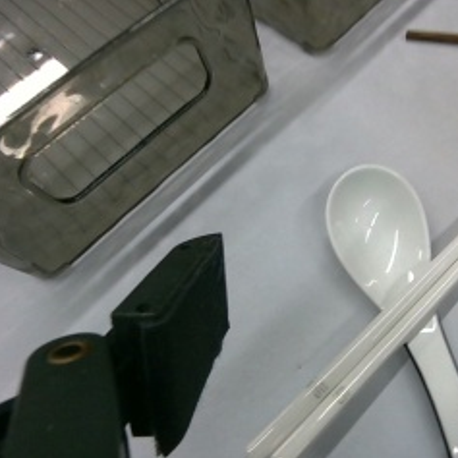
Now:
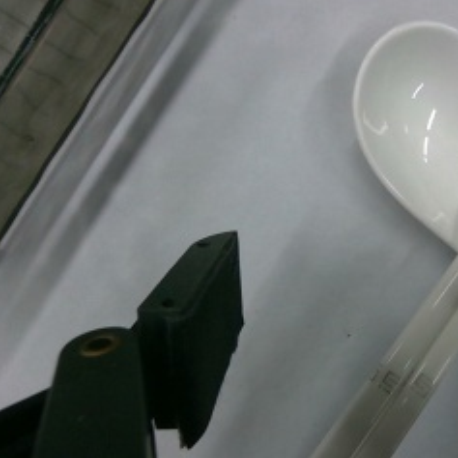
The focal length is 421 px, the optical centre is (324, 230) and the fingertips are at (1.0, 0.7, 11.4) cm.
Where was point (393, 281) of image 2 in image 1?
[338, 331]
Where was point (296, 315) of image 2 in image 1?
[265, 346]
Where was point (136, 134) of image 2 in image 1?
[186, 207]
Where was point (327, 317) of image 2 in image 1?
[286, 351]
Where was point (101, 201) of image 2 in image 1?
[150, 246]
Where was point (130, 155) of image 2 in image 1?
[178, 220]
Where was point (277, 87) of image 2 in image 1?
[284, 193]
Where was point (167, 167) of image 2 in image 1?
[200, 231]
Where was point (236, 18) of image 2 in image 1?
[267, 149]
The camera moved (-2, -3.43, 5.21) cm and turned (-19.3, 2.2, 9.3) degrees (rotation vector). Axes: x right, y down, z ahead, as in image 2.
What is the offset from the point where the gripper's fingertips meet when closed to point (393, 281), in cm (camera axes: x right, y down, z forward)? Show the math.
In image 1: (338, 331)
Lens distortion: small
Corrected for the turn = (338, 331) rotated by (19.3, -2.2, -9.3) degrees = (326, 186)
Disparity in y = 186 - 281 = -95 px
Pixels from centre = 186 - 230 = -44 px
Depth = (focal length · move down - pixels from centre · move ahead) / disparity = (421 · (-3.43) - (-44) · 5.21) / (-95) = (-1444.03 - (-229.24)) / (-95) = -1214.79 / (-95) = 12.8 cm
Right of the camera = (x - centre x) · depth / focal length = (393 - 324) · 12.8 / 421 = 2.1 cm
Down from the camera = (y - centre y) · depth / focal length = (281 - 230) · 12.8 / 421 = 1.6 cm
Offset = (right, down, depth) - fingertips = (2.1, 1.6, 12.8) - (1.0, 0.7, 11.4) = (1.1, 0.9, 1.4) cm
Between the fingers? maybe
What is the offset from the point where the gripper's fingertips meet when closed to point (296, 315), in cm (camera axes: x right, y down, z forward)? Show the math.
In image 1: (265, 346)
Lens distortion: small
Corrected for the turn = (265, 346) rotated by (19.3, -2.2, -9.3) degrees = (258, 211)
Disparity in y = 211 - 315 = -104 px
Pixels from centre = 211 - 230 = -19 px
Depth = (focal length · move down - pixels from centre · move ahead) / disparity = (421 · (-3.43) - (-19) · 5.21) / (-104) = (-1444.03 - (-98.99)) / (-104) = -1345.04 / (-104) = 12.9 cm
Right of the camera = (x - centre x) · depth / focal length = (296 - 324) · 12.9 / 421 = -0.9 cm
Down from the camera = (y - centre y) · depth / focal length = (315 - 230) · 12.9 / 421 = 2.6 cm
Offset = (right, down, depth) - fingertips = (-0.9, 2.6, 12.9) - (1.0, 0.7, 11.4) = (-1.9, 1.9, 1.5) cm
Between the fingers? no
